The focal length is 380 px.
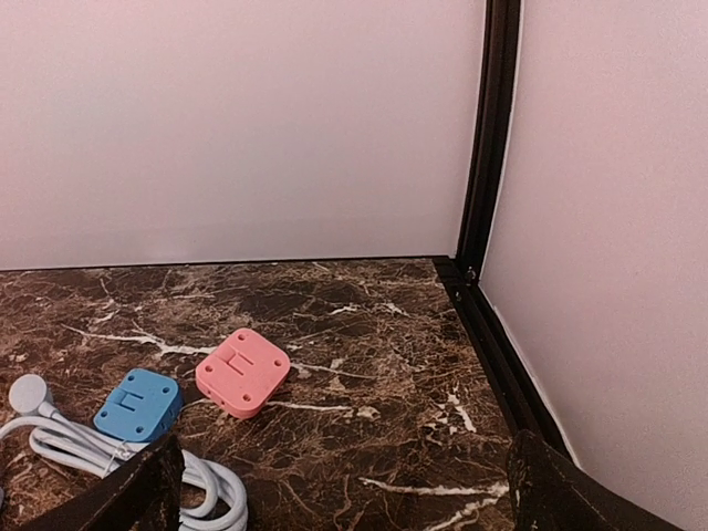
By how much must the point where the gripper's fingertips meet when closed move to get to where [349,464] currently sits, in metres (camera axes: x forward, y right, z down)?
(0.135, 0.003, 0.080)

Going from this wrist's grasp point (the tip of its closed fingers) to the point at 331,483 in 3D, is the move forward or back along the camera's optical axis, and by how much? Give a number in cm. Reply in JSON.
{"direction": "forward", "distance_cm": 12.3}

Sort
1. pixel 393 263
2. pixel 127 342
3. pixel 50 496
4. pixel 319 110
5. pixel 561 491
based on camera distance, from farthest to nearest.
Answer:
pixel 393 263
pixel 319 110
pixel 127 342
pixel 50 496
pixel 561 491

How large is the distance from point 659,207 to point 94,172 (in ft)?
1.847

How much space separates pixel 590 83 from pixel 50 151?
0.591m

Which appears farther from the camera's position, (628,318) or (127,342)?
(127,342)

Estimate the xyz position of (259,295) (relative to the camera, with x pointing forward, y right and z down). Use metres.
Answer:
(0.389, -0.088, 0.031)

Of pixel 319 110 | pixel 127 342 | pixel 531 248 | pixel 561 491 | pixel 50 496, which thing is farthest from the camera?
pixel 319 110

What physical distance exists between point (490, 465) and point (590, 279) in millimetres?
167

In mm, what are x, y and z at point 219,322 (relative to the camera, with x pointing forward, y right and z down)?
(350, -120, 54)

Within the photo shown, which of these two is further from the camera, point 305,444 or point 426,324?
point 426,324

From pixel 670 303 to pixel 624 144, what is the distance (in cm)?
11.8

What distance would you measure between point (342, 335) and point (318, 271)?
11.0cm

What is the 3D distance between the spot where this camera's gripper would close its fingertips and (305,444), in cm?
16.7

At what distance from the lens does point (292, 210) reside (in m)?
0.450

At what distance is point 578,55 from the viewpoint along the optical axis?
0.810 ft

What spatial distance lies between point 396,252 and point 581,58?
0.323 m

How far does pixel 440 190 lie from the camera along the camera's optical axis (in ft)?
1.485

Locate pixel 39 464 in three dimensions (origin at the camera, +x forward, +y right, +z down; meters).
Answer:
(0.195, -0.231, 0.150)

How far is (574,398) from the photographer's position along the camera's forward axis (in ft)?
0.896

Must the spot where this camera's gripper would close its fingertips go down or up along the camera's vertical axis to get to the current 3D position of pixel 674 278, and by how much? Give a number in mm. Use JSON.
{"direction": "up", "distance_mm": 44}

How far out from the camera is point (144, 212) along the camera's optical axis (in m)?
0.430

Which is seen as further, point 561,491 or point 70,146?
point 70,146

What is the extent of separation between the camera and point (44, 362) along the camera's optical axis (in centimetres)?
28.2

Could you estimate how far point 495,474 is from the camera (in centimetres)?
21.7

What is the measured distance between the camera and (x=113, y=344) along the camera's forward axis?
1.029ft

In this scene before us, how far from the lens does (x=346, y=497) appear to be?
208 millimetres
